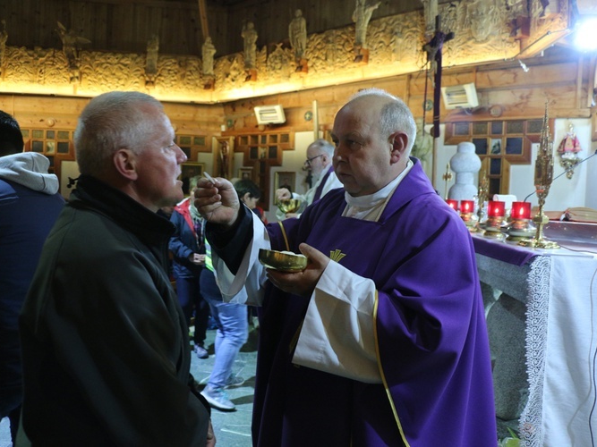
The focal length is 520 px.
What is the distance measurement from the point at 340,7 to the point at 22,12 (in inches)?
268

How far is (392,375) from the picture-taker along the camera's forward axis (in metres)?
1.69

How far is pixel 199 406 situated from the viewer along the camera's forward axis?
1342 millimetres

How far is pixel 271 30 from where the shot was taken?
36.0ft

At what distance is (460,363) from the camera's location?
5.95ft

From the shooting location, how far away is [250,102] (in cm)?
1098

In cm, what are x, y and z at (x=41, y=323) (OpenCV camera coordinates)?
(-59, 23, 120)

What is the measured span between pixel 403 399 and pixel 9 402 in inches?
63.2

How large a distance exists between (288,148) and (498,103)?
4115 mm

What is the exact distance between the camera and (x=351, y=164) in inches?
78.7

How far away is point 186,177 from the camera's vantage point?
1157cm

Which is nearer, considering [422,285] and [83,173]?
[83,173]

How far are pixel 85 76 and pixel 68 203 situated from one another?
34.9 ft

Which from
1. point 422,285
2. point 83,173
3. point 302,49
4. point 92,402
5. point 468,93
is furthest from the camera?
point 302,49

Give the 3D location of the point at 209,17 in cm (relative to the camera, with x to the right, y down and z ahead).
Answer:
(-200, -465, 1180)

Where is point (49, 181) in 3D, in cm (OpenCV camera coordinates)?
(-114, -19, 239)

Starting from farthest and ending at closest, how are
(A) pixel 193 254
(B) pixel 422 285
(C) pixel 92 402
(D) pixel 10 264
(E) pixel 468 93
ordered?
(E) pixel 468 93 → (A) pixel 193 254 → (D) pixel 10 264 → (B) pixel 422 285 → (C) pixel 92 402

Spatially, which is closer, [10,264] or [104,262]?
[104,262]

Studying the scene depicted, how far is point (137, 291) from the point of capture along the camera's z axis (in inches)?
47.9

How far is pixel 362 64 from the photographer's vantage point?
8.98m

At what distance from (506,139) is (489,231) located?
471cm

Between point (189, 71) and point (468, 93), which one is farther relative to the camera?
point (189, 71)

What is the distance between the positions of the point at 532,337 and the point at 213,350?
141 inches
